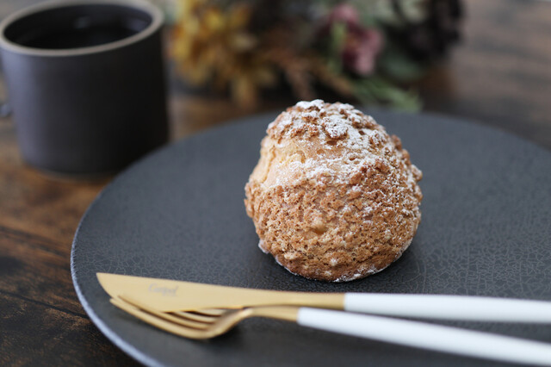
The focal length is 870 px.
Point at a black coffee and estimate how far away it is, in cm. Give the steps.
Position in the image: (77, 27)
Edge pixels: (5, 33), (150, 19)
Apparent size = √((150 − 5)² + (33 − 19)²) = 146 px
Physical size ≈ 8.2 cm
Distance = focal length × physical size ÷ apparent size = 870 × 8.2 ÷ 146 = 48.9 cm
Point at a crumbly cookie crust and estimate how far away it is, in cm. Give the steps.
Position in the image: (332, 193)
Edge pixels: (287, 108), (375, 270)
Apparent size = √((375 − 287)² + (270 − 108)²) = 184 px
Physical size ≈ 7.7 cm
Distance = focal length × physical size ÷ apparent size = 870 × 7.7 ÷ 184 = 36.4 cm
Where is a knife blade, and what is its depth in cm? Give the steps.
Position in the image: (207, 294)
Edge pixels: (100, 283), (343, 302)
Apparent size = √((343 − 100)² + (302 − 283)²) = 244 px
Physical size ≈ 9.3 cm
Distance = focal length × physical size ÷ apparent size = 870 × 9.3 ÷ 244 = 33.2 cm
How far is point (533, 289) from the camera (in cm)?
34.4
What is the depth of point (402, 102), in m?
0.534
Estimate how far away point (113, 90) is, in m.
0.451
